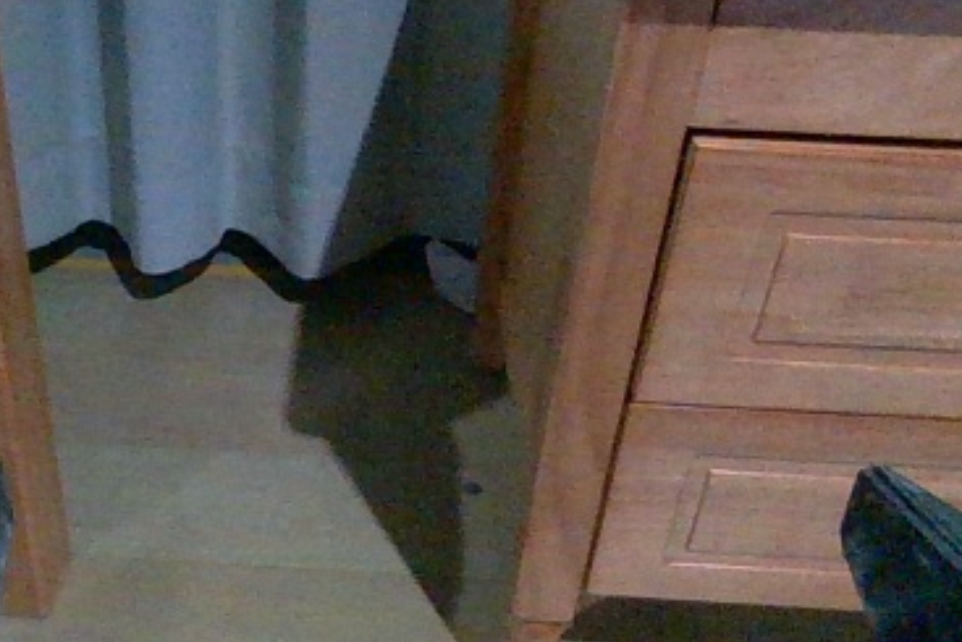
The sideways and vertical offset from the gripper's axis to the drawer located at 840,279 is 222mm to the right and 164mm down.
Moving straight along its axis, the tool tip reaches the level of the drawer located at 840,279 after 330mm.
